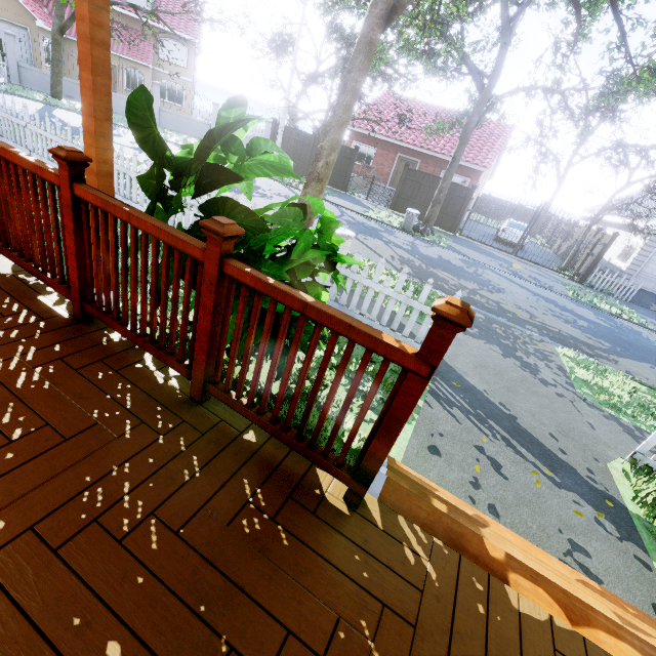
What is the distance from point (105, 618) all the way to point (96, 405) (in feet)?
3.27

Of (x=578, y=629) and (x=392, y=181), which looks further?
(x=392, y=181)

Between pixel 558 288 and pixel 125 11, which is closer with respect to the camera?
pixel 558 288

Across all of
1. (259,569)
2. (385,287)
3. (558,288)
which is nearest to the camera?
(259,569)

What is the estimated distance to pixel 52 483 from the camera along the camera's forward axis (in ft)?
4.53

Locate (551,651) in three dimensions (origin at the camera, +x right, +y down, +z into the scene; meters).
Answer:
(0.95, 1.37, 1.38)

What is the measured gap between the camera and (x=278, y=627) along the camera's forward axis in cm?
119

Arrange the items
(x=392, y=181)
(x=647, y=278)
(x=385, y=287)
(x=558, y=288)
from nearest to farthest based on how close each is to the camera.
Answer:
(x=385, y=287)
(x=558, y=288)
(x=647, y=278)
(x=392, y=181)

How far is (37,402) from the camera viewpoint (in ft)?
5.49

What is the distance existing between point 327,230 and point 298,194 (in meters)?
14.1

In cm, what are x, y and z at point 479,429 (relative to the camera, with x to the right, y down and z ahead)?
(179, 121, 389)

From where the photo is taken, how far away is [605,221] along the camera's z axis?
2378 cm

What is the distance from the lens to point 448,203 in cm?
1794

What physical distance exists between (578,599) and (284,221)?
118 inches

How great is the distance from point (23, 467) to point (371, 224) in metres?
14.4

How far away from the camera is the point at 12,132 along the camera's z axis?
304 inches

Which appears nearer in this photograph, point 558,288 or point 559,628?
point 559,628

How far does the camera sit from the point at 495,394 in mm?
4836

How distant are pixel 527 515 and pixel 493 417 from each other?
55.9 inches

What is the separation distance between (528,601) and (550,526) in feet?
5.99

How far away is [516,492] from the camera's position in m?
3.16

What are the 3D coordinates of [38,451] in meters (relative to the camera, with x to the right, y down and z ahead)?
(-1.30, 0.55, 1.47)

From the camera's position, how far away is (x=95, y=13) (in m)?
2.49
